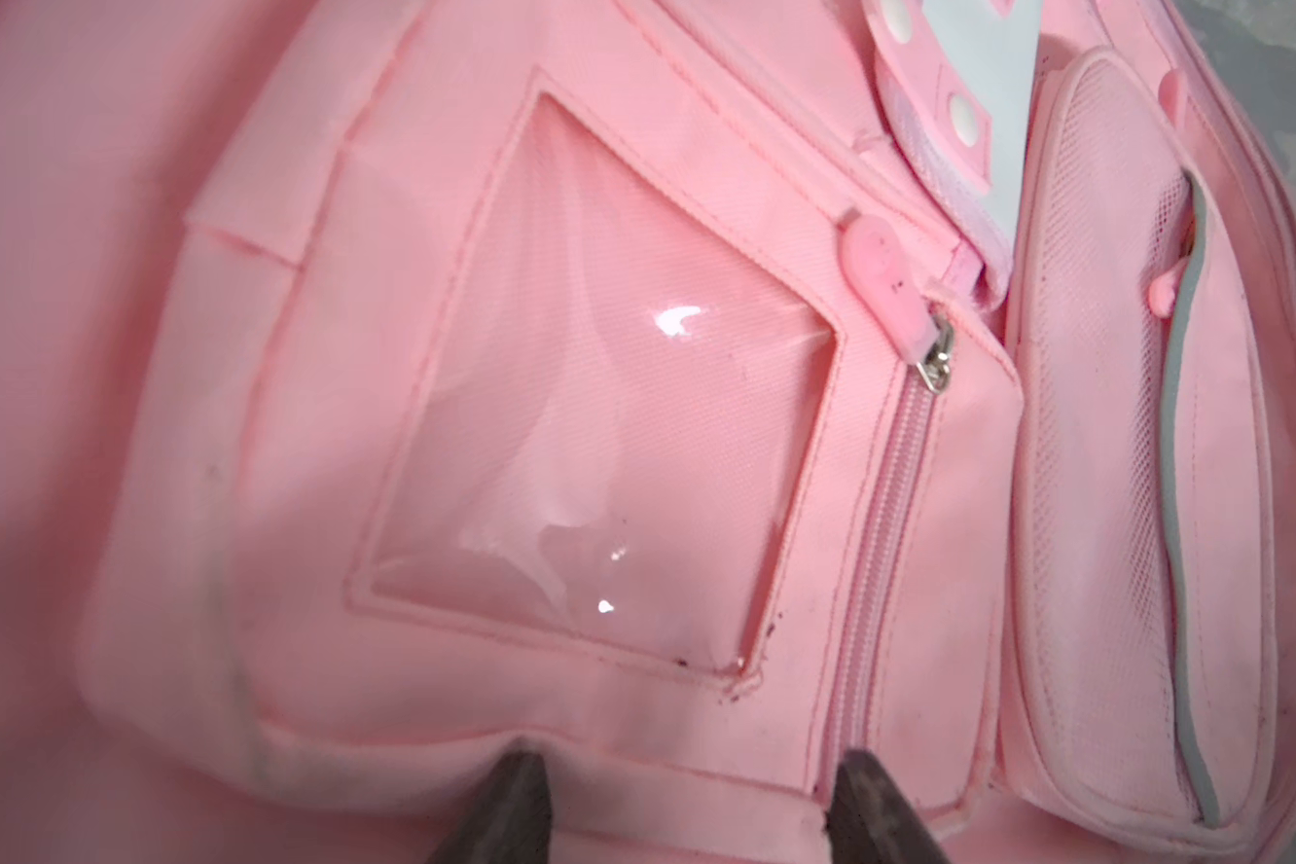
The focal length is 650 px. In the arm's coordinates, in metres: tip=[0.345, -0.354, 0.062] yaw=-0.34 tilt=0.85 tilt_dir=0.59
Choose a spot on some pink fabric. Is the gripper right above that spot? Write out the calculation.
Pink fabric: pixel (272, 168)
Where the gripper would land: (653, 767)
Offset right in the picture ≈ -0.058 m
Offset up in the picture ≈ 0.071 m
Picture right, in the arm's axes = (cos(yaw), sin(yaw)) = (cos(-0.34), sin(-0.34)) = (0.943, -0.333)
Picture up, in the arm's axes = (-sin(yaw), cos(yaw)) = (0.333, 0.943)
Move = offset right · picture right + offset up · picture up = -0.058 · (0.943, -0.333) + 0.071 · (0.333, 0.943) = (-0.031, 0.086) m
Goal = tip + move = (0.345, -0.354) + (-0.031, 0.086) = (0.314, -0.268) m
Distance to move = √((-0.031)² + 0.086²) = 0.091 m
Lined up (within 0.02 m)? 0.091 ≥ 0.02, so no
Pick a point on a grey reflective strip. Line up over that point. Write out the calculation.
Grey reflective strip: pixel (1200, 245)
Where the gripper would land: (653, 767)
Offset right in the picture ≈ 0.200 m
Offset up in the picture ≈ 0.123 m
Picture right, in the arm's axes = (cos(yaw), sin(yaw)) = (cos(-0.34), sin(-0.34)) = (0.943, -0.333)
Picture up, in the arm's axes = (-sin(yaw), cos(yaw)) = (0.333, 0.943)
Move = offset right · picture right + offset up · picture up = 0.200 · (0.943, -0.333) + 0.123 · (0.333, 0.943) = (0.230, 0.049) m
Goal = tip + move = (0.345, -0.354) + (0.230, 0.049) = (0.575, -0.305) m
Distance to move = √(0.230² + 0.049²) = 0.235 m
Lined up to begin with (within 0.02 m)? 0.235 ≥ 0.02, so no
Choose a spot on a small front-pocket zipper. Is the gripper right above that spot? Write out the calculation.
Small front-pocket zipper: pixel (920, 335)
Where the gripper would land: (653, 767)
Offset right in the picture ≈ 0.060 m
Offset up in the picture ≈ 0.073 m
Picture right, in the arm's axes = (cos(yaw), sin(yaw)) = (cos(-0.34), sin(-0.34)) = (0.943, -0.333)
Picture up, in the arm's axes = (-sin(yaw), cos(yaw)) = (0.333, 0.943)
Move = offset right · picture right + offset up · picture up = 0.060 · (0.943, -0.333) + 0.073 · (0.333, 0.943) = (0.081, 0.049) m
Goal = tip + move = (0.345, -0.354) + (0.081, 0.049) = (0.426, -0.305) m
Distance to move = √(0.081² + 0.049²) = 0.095 m
Lined up (within 0.02 m)? 0.095 ≥ 0.02, so no
